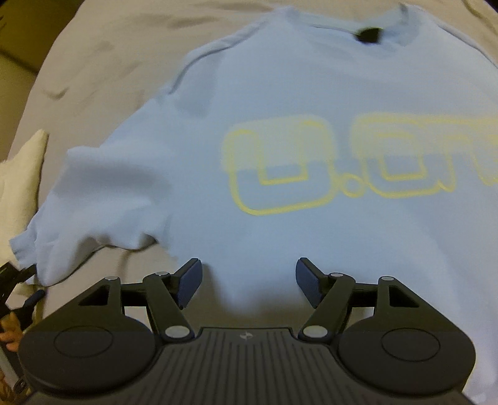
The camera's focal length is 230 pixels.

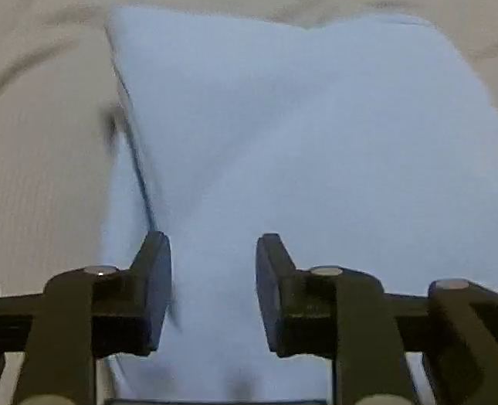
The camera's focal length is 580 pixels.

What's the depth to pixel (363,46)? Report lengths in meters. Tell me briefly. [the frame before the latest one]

Roughly 0.18 metres.

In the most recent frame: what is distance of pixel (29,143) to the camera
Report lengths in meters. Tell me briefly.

I'd say 0.33 metres.

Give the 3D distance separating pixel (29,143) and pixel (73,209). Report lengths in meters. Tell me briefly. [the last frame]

It comes to 0.06 metres.

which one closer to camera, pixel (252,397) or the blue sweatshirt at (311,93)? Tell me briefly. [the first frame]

Pixel (252,397) sits closer.

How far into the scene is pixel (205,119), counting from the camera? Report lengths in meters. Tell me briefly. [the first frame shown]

0.21 metres or so.

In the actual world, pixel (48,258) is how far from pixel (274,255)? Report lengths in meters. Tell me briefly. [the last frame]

Just about 0.19 metres.

